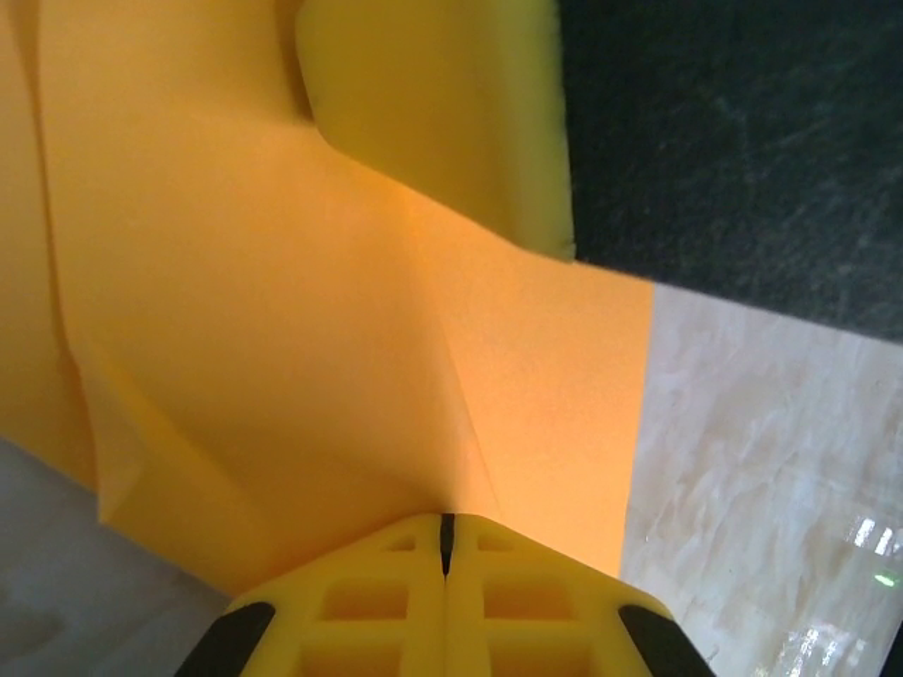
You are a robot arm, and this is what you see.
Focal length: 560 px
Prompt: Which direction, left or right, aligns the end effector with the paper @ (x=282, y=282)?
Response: left

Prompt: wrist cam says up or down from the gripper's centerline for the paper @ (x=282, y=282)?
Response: up

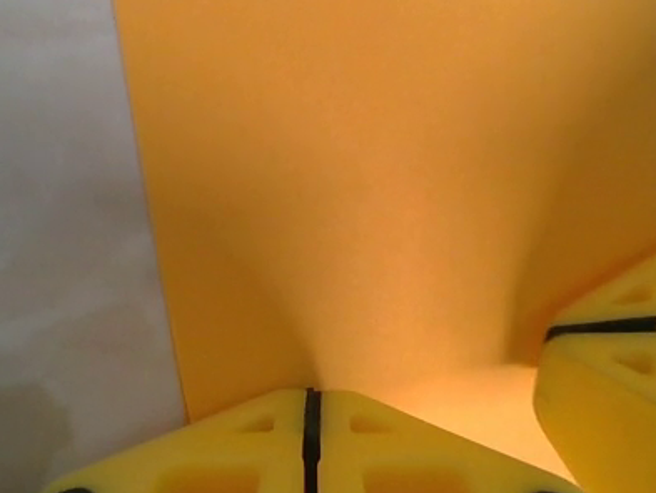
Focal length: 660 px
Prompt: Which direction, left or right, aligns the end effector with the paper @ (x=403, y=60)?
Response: right

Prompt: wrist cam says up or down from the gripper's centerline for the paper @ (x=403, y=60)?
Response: up

